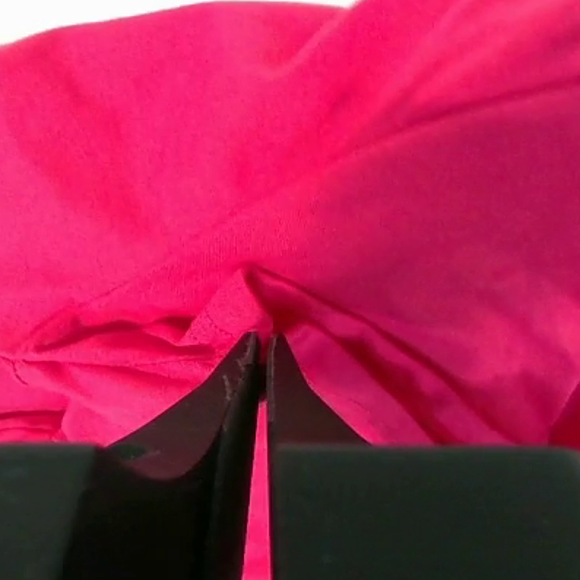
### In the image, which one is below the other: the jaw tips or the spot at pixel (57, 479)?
The spot at pixel (57, 479)

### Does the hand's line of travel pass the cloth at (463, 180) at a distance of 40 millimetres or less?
No

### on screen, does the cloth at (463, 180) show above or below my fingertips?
Above

